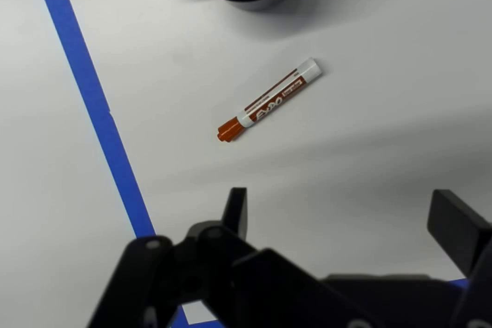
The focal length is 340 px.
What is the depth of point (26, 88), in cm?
34.8
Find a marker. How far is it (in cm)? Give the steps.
Pixel: (300, 77)
Opposite edges: (219, 139), (317, 64)
Apparent span = √((317 - 219)² + (139 - 64)²) = 123 px
Real span ≈ 12.0 cm
Depth = focal length · real span / apparent span = 340 · 12.0 / 123 = 33.2 cm
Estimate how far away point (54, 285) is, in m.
0.42
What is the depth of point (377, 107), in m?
0.34
